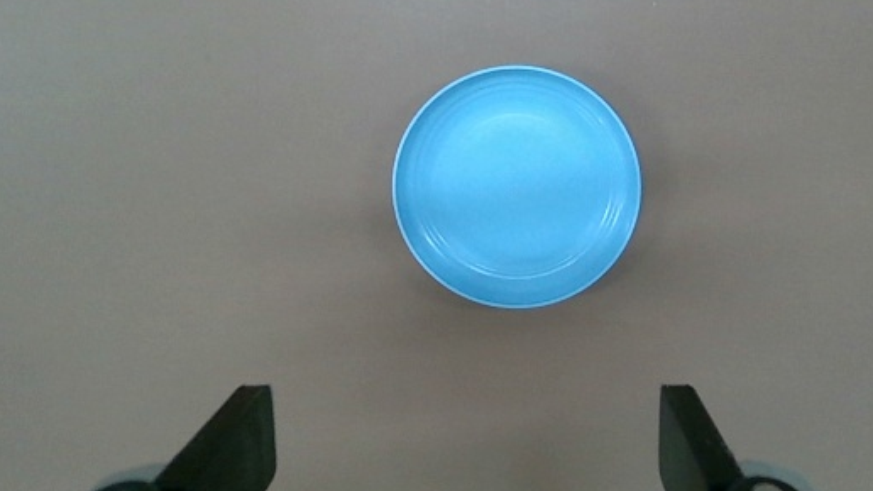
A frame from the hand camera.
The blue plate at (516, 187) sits 54.2 cm from the camera.
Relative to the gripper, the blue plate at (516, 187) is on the right.
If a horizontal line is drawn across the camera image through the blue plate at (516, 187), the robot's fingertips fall below it.
